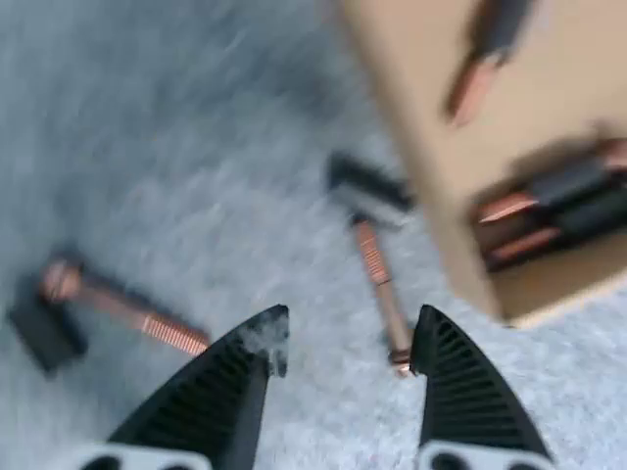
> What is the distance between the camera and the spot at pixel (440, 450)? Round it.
~8 cm
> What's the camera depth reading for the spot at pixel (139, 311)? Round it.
~20 cm
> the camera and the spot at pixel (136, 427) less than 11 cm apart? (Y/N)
Y
